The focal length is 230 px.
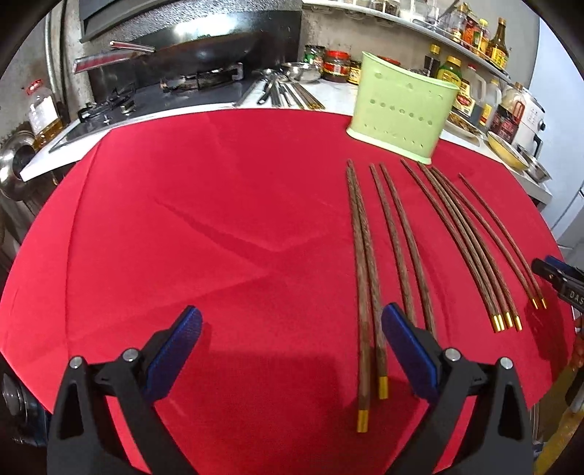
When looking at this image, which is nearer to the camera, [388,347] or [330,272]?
[388,347]

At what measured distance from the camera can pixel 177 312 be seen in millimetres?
140

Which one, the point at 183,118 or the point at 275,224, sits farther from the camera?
the point at 183,118

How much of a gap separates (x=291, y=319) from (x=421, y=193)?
8.53 inches

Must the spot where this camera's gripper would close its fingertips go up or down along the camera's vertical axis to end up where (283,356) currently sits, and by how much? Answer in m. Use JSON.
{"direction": "down", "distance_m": 0.034}

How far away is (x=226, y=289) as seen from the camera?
0.15 m

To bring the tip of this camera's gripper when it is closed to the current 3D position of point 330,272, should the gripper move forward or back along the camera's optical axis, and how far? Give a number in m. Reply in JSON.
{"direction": "forward", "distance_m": 0.036}

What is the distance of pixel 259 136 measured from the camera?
0.942 feet

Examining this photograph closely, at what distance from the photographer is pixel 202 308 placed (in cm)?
14.3

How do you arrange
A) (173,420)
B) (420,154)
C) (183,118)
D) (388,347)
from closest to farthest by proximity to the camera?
(173,420), (388,347), (420,154), (183,118)

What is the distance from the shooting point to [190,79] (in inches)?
16.60

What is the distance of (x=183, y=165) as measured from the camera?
0.24 m

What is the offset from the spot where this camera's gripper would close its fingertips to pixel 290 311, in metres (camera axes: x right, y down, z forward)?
(-0.001, 0.009, 0.017)

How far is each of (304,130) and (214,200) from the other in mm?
189

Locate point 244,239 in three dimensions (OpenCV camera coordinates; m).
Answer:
(-0.038, -0.006, 0.181)

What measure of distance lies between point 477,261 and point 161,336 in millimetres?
268

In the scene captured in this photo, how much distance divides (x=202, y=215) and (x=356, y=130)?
10.02 inches

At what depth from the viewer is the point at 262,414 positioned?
105 millimetres

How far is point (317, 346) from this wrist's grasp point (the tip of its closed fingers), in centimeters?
3.4

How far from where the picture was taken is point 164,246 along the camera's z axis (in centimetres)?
17.1

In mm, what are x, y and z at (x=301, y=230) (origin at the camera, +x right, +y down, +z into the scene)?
(9, -13, 189)

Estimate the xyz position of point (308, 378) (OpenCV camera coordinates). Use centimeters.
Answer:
(1.1, 8.1, 12.1)

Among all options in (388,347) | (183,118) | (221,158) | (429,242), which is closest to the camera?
(388,347)

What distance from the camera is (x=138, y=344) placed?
0.397 ft

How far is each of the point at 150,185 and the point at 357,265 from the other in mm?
236

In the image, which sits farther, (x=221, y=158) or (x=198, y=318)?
(x=221, y=158)

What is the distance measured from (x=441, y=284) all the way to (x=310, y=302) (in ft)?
0.39
